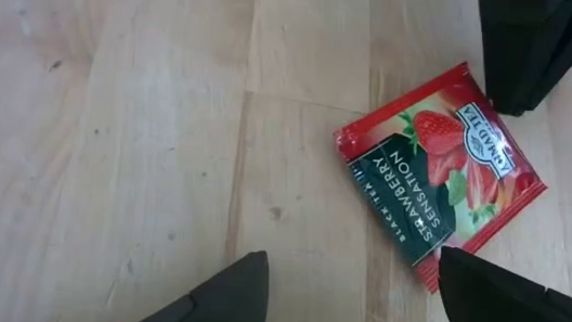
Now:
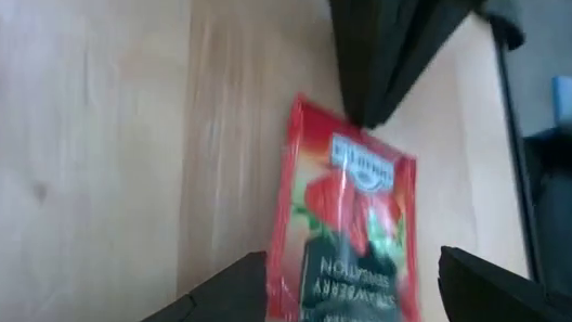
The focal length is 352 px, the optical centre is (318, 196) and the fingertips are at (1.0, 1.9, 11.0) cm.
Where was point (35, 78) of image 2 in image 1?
[272, 134]
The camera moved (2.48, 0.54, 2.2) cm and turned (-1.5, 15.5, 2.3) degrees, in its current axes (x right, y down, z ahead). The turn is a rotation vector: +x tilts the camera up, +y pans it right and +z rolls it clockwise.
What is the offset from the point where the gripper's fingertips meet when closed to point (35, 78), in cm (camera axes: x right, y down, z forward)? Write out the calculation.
In image 1: (272, 134)
Lens distortion: small
Without the rotation = (272, 134) rotated by (1.5, -15.5, -2.3) degrees = (166, 123)
Parallax in x = 166 - 35 = 131 px
Pixels from centre = 166 - 318 = -152 px
Depth = (focal length × move right - pixels from centre × move ahead) / parallax = (352 × 2.48 - (-152) × 2.2) / 131 = (872.96 - (-334.4)) / 131 = 1207.36 / 131 = 9.2 cm
Right of the camera = (x - centre x) × depth / focal length = (35 - 318) × 9.2 / 352 = -7.4 cm
Down from the camera = (y - centre y) × depth / focal length = (78 - 196) × 9.2 / 352 = -3.1 cm
Offset = (right, down, depth) - fingertips = (-7.4, -3.1, 9.2) - (1.0, 1.9, 11.0) = (-8.4, -5.0, -1.8) cm
Is that point where the fingertips would close? no
